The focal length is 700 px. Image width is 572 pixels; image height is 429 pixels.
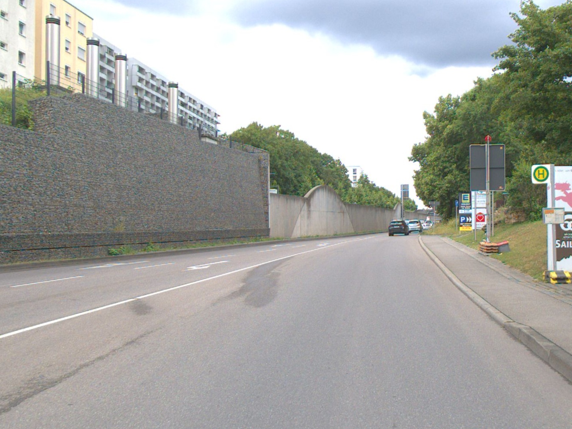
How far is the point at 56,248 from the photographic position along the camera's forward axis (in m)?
25.2

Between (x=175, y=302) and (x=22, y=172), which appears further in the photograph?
(x=22, y=172)

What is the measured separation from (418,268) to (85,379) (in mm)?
14406

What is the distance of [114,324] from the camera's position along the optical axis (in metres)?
10.1

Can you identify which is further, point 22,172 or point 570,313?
point 22,172

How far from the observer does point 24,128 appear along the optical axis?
88.0 ft

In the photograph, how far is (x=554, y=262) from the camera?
52.0 feet

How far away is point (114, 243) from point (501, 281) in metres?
18.3

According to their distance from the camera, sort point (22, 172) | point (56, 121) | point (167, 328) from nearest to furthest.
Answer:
point (167, 328) < point (22, 172) < point (56, 121)

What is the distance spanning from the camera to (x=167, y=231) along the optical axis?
34.5 meters

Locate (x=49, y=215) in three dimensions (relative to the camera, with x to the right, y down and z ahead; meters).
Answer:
(-8.32, 0.02, 25.49)

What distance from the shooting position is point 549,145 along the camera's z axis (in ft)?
63.8

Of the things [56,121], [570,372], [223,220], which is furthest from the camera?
[223,220]

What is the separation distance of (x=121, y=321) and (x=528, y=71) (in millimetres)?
13207

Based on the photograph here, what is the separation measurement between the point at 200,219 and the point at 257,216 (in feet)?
31.9

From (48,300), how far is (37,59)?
64864 mm

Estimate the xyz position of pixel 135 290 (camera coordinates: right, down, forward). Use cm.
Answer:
(-312, 151, 1481)

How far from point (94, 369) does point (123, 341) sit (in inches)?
64.6

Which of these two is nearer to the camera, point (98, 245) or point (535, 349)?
point (535, 349)

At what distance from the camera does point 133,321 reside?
1036cm

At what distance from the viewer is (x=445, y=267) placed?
1955 centimetres

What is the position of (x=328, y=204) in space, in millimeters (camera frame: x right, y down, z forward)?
(4130, -955, 68035)

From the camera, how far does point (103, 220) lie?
29.0 meters
